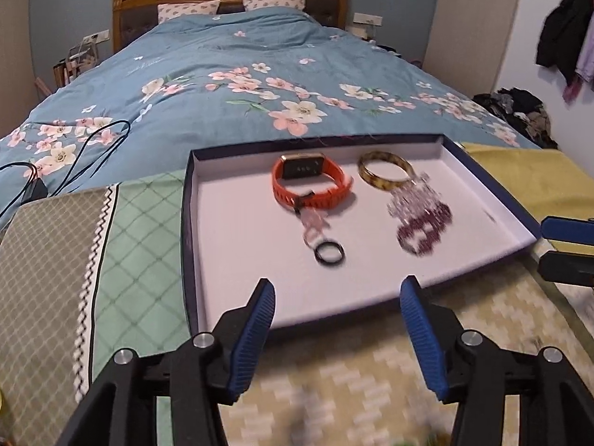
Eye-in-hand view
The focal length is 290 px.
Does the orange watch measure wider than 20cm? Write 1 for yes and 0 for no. 0
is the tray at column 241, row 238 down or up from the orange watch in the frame Down
